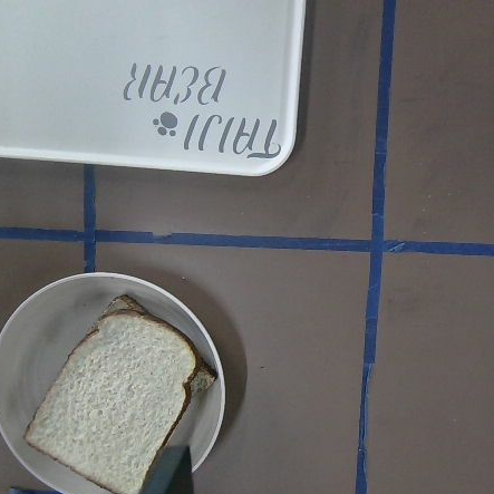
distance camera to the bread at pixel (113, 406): 43.7 centimetres
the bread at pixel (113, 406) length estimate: 15.7 centimetres
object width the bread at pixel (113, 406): 10.8 centimetres
